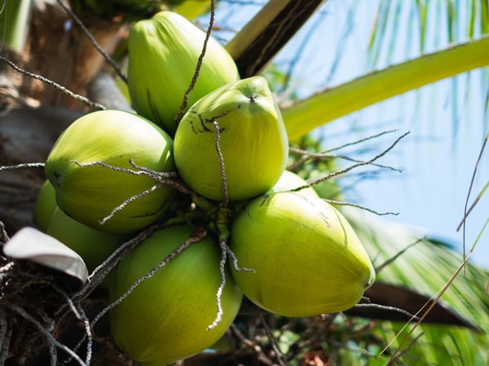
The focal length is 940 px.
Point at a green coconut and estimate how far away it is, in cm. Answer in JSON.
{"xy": [299, 256], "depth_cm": 140.1}
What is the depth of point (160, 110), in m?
1.64
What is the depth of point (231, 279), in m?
1.51
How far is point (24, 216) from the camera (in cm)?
186.3
